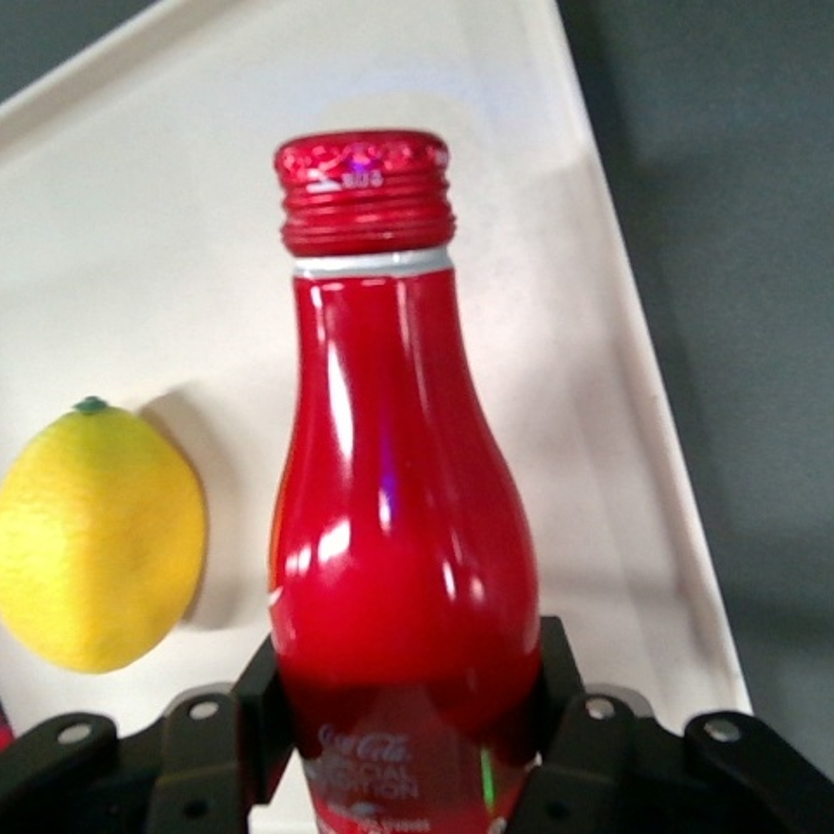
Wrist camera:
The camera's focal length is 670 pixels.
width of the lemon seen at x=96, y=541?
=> 64 mm
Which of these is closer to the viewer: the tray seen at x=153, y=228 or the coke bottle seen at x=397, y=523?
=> The coke bottle
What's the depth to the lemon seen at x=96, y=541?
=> 175 mm
